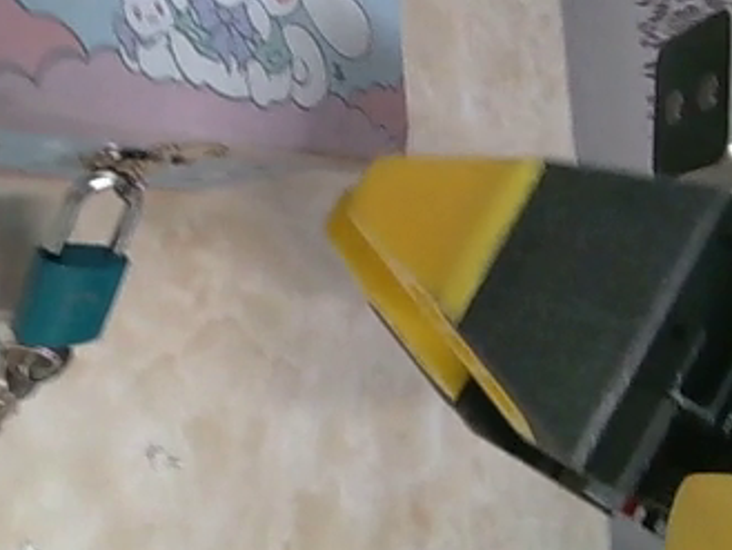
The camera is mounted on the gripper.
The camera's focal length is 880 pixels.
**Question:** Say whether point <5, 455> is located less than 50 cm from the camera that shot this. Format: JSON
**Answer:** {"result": true}

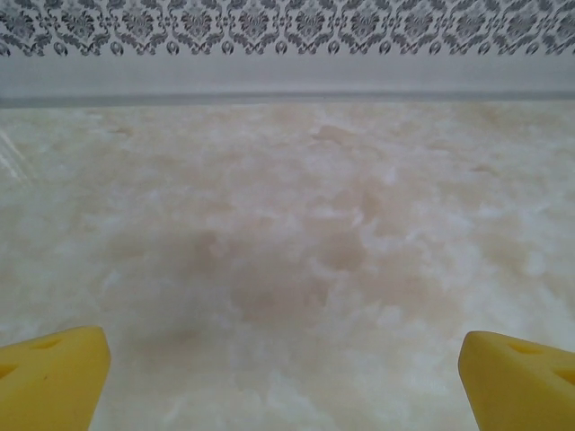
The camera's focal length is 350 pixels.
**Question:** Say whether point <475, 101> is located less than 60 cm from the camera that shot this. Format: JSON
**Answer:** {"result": true}

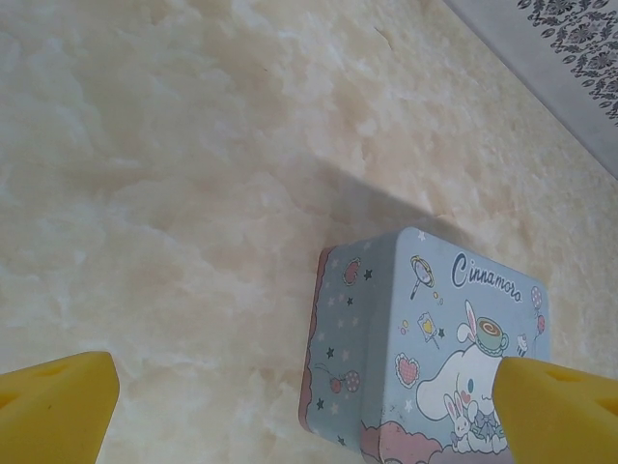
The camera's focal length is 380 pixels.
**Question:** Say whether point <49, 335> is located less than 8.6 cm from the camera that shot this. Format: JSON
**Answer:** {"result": false}

